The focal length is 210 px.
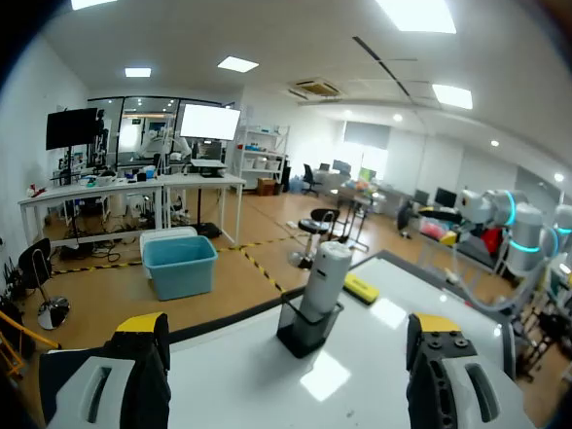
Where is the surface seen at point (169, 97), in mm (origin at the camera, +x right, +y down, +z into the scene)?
(-3090, -3165, 4211)

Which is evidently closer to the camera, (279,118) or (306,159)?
(279,118)

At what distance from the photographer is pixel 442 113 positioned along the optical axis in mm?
2566

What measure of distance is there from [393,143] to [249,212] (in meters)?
3.883

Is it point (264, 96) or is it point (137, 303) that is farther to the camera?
point (264, 96)

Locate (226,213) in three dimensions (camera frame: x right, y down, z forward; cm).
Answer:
(-95.3, -2.2, 319.8)

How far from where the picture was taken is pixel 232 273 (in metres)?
1.745

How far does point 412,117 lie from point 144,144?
483.5 centimetres

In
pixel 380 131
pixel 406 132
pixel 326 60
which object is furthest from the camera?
pixel 380 131

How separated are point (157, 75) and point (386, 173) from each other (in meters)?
5.993

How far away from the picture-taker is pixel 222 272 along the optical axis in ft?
5.685

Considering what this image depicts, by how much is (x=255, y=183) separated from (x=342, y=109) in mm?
2881

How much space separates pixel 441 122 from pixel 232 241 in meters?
4.351

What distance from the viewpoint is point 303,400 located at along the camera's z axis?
0.681 ft

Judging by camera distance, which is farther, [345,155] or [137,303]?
[345,155]

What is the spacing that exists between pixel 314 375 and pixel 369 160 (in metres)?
5.501

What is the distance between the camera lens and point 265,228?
2879 millimetres

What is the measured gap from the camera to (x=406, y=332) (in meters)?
0.357

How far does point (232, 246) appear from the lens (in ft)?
7.294

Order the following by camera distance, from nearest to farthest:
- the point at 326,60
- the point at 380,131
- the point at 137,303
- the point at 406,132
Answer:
the point at 137,303, the point at 326,60, the point at 406,132, the point at 380,131

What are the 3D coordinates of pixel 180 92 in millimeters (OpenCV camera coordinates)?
(-2804, -3285, 4269)

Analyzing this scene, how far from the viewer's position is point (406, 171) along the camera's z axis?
432.1cm

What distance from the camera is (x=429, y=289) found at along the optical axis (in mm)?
540
